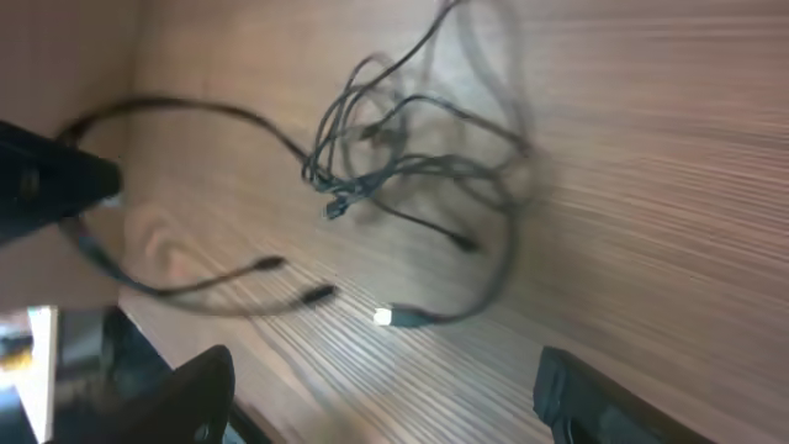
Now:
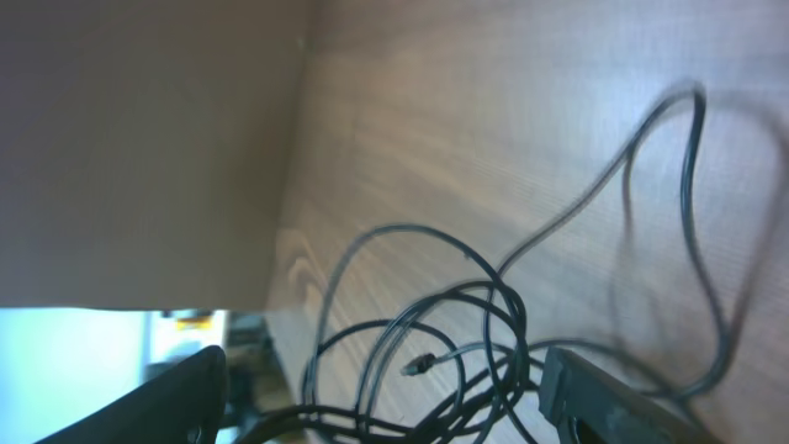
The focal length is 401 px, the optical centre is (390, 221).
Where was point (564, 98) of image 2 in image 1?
[368, 47]
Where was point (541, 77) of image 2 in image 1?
[353, 34]
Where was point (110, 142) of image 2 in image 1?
out of view
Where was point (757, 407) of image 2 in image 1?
[476, 201]
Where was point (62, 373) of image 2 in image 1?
out of view
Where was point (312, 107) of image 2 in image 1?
[154, 80]
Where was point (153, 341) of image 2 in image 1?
out of view
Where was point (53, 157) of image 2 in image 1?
out of view
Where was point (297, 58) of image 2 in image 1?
[130, 32]
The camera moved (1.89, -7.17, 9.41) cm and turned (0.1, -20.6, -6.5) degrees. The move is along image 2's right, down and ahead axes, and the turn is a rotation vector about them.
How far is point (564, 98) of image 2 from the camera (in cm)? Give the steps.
Same point in image 1: (368, 47)
Lens distortion: small
Without the rotation = (368, 47) rotated by (-0.1, 20.6, 6.5) degrees = (537, 45)
Shift in y = 45 − 98 = -53 px
Pixels from centre = 45 − 221 = -176 px
Depth = (focal length × move down − pixels from centre × move ahead) ÷ shift = (401 × (-7.17) − (-176) × 9.41) ÷ (-53) = (-2875.17 − (-1656.16)) ÷ (-53) = -1219.01 ÷ (-53) = 23.0 cm
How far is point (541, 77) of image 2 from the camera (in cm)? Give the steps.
Same point in image 1: (353, 34)
Lens distortion: small
Without the rotation = (353, 34) rotated by (-0.1, 20.6, 6.5) degrees = (522, 32)
Shift in y = 32 − 77 = -45 px
Pixels from centre = 32 − 221 = -189 px
Depth = (focal length × move down − pixels from centre × move ahead) ÷ shift = (401 × (-7.17) − (-189) × 9.41) ÷ (-45) = (-2875.17 − (-1778.49)) ÷ (-45) = -1096.68 ÷ (-45) = 24.4 cm
